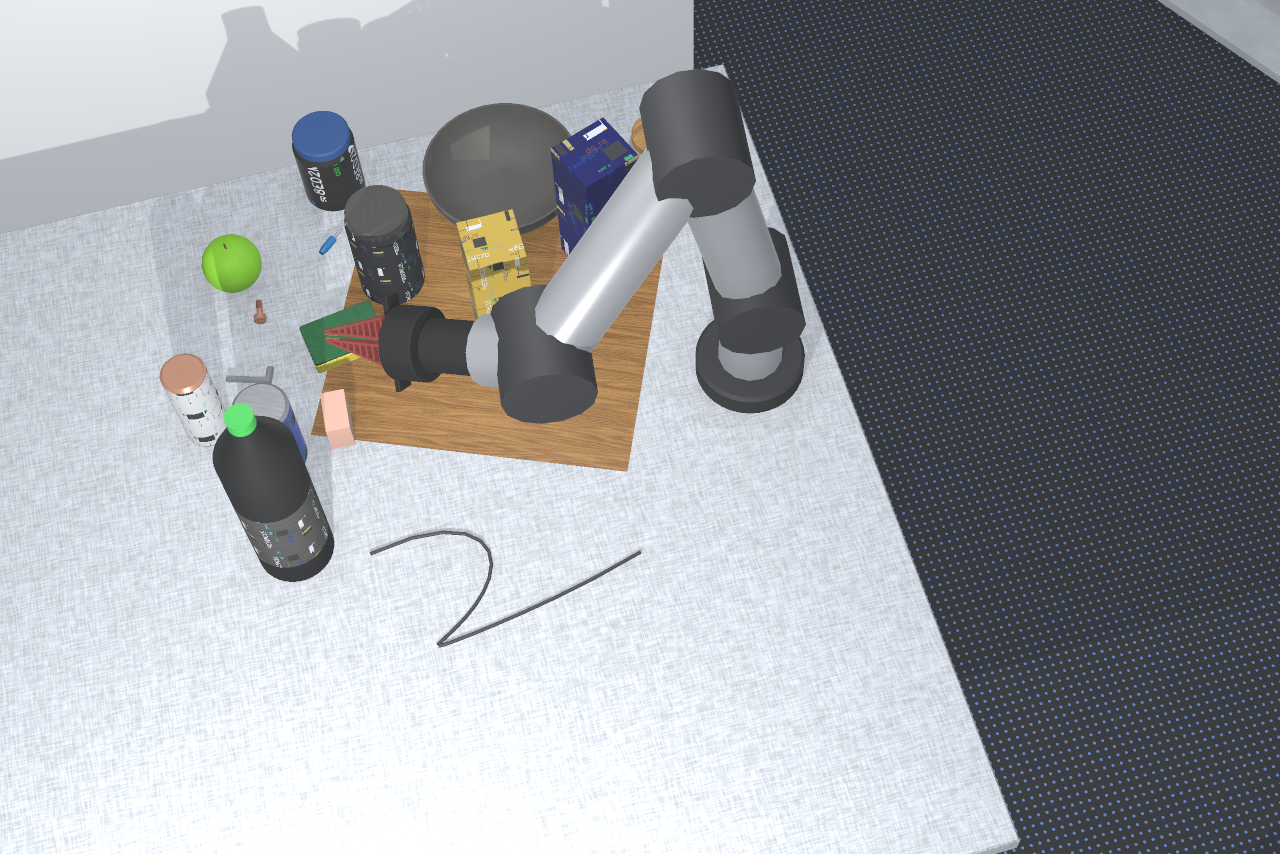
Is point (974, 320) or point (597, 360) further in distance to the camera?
point (974, 320)

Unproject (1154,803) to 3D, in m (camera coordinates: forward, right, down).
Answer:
(2.916, 0.803, 0.587)

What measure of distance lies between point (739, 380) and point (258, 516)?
58.6 cm

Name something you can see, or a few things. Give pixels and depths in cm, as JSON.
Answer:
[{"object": "can", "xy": [194, 398], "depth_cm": 211.9}, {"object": "jar", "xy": [384, 243], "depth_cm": 218.8}]

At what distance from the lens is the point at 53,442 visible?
2227mm

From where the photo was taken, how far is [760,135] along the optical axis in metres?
3.56

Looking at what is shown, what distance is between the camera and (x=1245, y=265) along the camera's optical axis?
338.8 cm

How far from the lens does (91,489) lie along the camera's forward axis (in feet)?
7.20

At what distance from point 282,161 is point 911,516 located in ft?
3.97

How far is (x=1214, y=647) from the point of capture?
3037mm

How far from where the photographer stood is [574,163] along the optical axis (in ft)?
7.05

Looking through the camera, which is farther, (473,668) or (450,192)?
(450,192)

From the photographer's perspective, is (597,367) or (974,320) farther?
(974,320)

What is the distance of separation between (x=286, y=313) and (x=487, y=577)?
44.5cm

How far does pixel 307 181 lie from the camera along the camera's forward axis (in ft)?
7.64

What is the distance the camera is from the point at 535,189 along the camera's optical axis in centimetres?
238.1

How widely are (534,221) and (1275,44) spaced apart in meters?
1.96

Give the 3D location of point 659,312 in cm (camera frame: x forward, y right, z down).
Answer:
(229.3, 2.4, -14.0)
